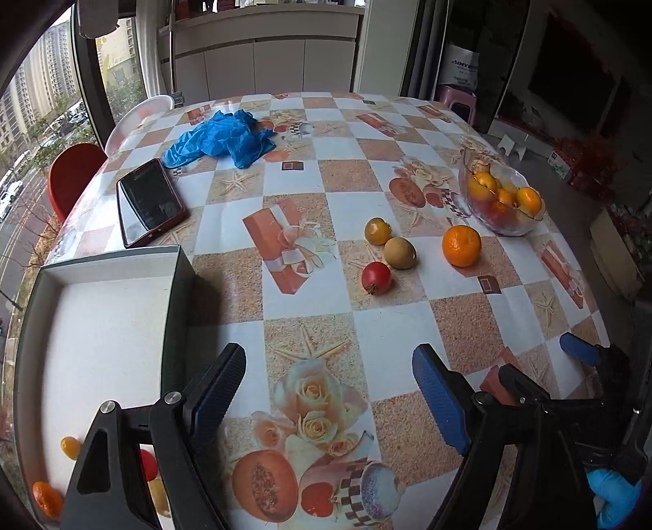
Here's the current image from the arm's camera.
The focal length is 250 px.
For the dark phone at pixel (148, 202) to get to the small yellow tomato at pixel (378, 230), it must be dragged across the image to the right.
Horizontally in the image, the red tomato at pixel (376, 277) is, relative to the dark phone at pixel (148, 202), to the right.
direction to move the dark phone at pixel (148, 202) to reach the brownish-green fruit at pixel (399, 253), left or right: right
